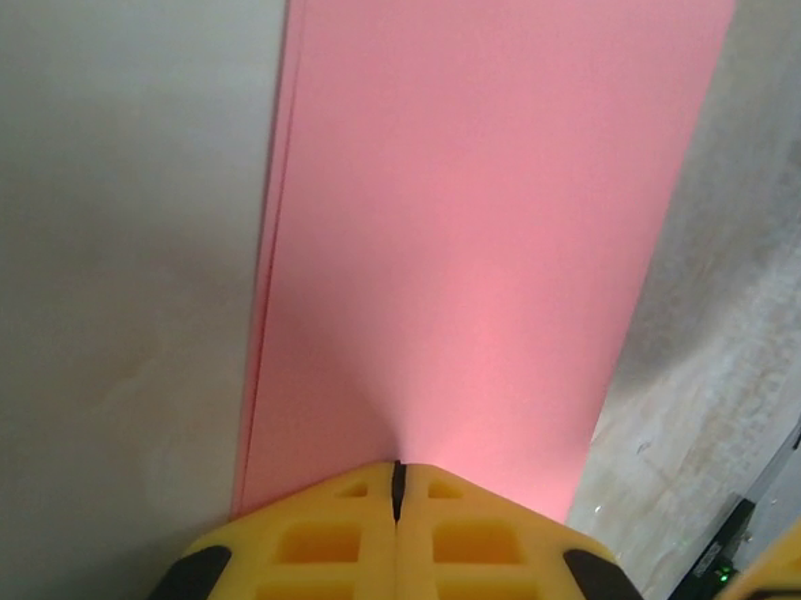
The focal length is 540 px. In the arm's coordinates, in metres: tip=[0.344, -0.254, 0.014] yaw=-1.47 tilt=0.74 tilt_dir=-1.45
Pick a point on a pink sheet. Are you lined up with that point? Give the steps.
Pink sheet: at (487, 120)
Going straight down, the gripper lands at: (390, 486)
Error right in the picture: about 0.018 m
Error up in the picture: about 0.061 m
Picture right, in the arm's axes = (cos(yaw), sin(yaw)) = (cos(-1.47), sin(-1.47)) = (0.101, -0.995)
Picture up, in the arm's axes = (-sin(yaw), cos(yaw)) = (0.995, 0.101)
Move = error right * picture right + error up * picture up = 0.018 * (0.101, -0.995) + 0.061 * (0.995, 0.101) = (0.063, -0.012) m
Target = tip + move = (0.344, -0.254) + (0.063, -0.012) = (0.407, -0.266) m
Distance to move = sqrt(0.063^2 + (-0.012)^2) = 0.064 m
Lined up (within 0.02 m)? 0.064 >= 0.02, so no
